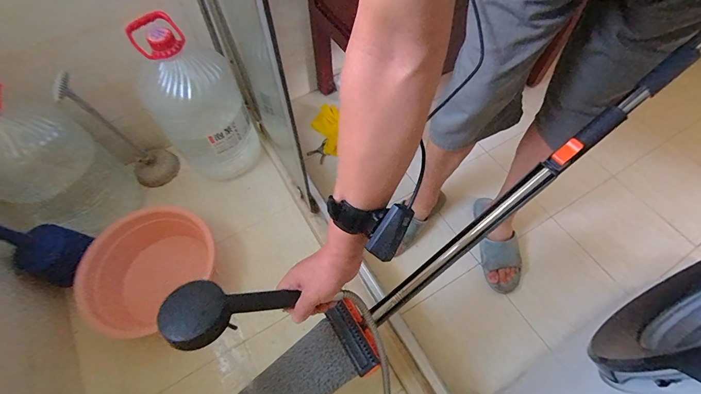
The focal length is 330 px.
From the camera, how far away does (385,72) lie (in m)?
0.312

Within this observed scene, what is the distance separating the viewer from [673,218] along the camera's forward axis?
42.69 inches

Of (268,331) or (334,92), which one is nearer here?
(268,331)

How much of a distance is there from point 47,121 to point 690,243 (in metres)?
1.838

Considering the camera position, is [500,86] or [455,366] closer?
[500,86]

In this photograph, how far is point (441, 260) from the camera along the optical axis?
575 mm

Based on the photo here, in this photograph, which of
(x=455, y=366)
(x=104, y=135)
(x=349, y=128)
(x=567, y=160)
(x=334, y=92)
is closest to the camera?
(x=349, y=128)

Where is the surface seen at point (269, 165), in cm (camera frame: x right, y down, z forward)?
(-28.3, -10.9, 114.3)

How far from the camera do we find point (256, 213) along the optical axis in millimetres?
1051

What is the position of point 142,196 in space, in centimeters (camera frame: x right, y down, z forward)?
(-70.1, -0.3, 110.3)

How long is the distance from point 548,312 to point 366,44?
0.929 m

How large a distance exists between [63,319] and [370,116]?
3.200ft

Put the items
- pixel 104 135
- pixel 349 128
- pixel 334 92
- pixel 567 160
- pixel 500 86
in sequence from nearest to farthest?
pixel 349 128 < pixel 567 160 < pixel 500 86 < pixel 104 135 < pixel 334 92

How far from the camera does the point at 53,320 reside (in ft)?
2.662

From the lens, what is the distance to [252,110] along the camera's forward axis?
1.120 metres

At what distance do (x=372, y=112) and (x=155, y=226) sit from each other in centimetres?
87.8

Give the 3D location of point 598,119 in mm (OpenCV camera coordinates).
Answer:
(369, -115, 489)

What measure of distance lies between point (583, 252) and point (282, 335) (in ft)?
3.051

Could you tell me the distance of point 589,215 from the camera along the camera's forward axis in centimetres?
108.6

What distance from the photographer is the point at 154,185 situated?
1.093 m

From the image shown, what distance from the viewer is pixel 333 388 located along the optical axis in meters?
0.630

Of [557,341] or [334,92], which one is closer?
[557,341]

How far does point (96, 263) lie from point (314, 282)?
762 mm
